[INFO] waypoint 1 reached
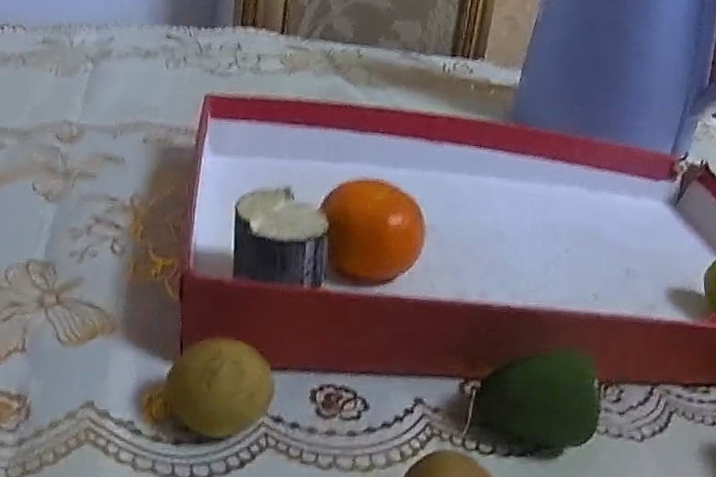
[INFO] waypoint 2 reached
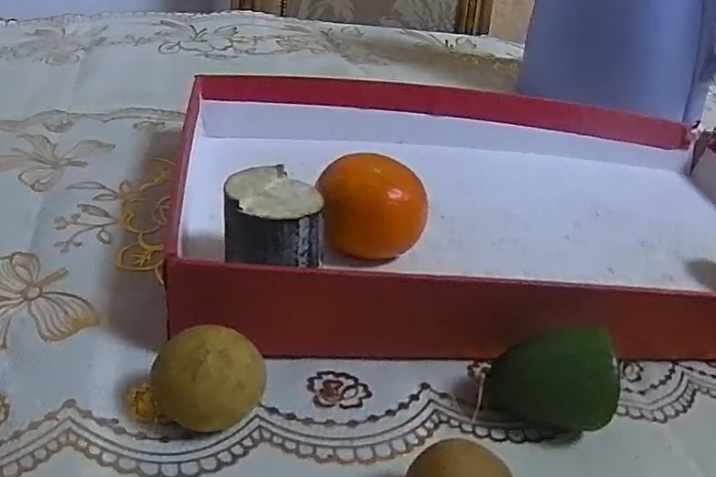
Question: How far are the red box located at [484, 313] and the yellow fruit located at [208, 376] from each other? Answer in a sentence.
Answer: That's roughly 0.087 meters.

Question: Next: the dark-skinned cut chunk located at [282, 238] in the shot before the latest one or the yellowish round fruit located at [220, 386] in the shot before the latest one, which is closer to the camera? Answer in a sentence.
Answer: It looks like the yellowish round fruit is nearer.

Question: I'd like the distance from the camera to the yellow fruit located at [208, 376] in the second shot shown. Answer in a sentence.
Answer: I'd say 0.171 meters.

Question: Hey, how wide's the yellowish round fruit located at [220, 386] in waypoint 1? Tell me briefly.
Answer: Something like 0.029 meters.

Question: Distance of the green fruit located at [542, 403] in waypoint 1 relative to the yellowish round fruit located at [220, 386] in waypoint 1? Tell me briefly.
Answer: 0.096 meters or so.

